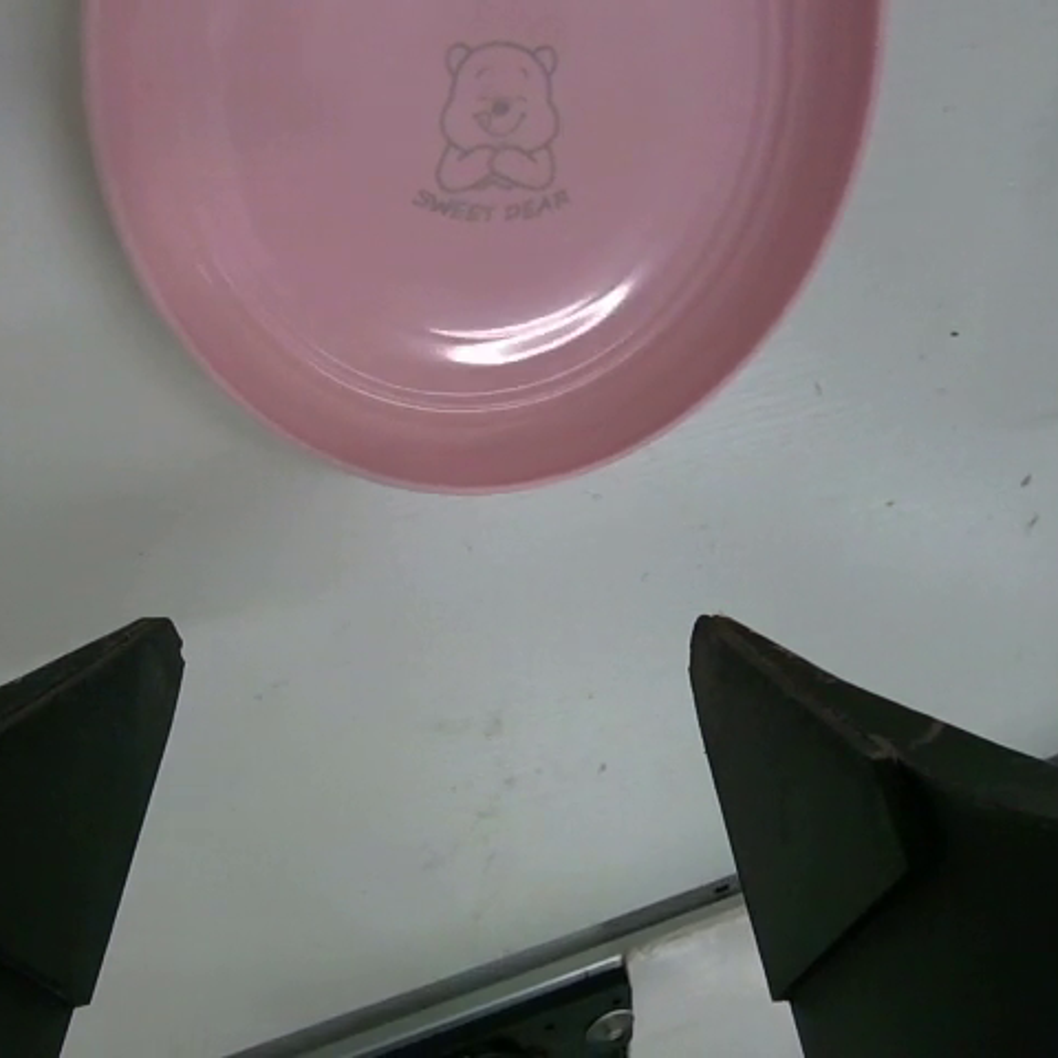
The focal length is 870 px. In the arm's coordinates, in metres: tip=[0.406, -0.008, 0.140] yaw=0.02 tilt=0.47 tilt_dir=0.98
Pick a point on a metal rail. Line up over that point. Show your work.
Metal rail: at (479, 1001)
Where the gripper would land: (330, 419)
Gap right in the image ≈ 0.055 m
Gap up in the image ≈ -0.339 m
Image right, in the arm's axes = (cos(yaw), sin(yaw)) = (cos(0.02), sin(0.02)) = (1.000, 0.020)
Image up, in the arm's axes = (-sin(yaw), cos(yaw)) = (-0.020, 1.000)
Move = gap right · image right + gap up · image up = 0.055 · (1.000, 0.020) + (-0.339) · (-0.020, 1.000) = (0.062, -0.338) m
New position = tip + move = (0.406, -0.008) + (0.062, -0.338) = (0.468, -0.346) m
Length of the move = √(0.062² + (-0.338)²) = 0.344 m
Lined up already (within 0.02 m)? 0.344 ≥ 0.02, so no
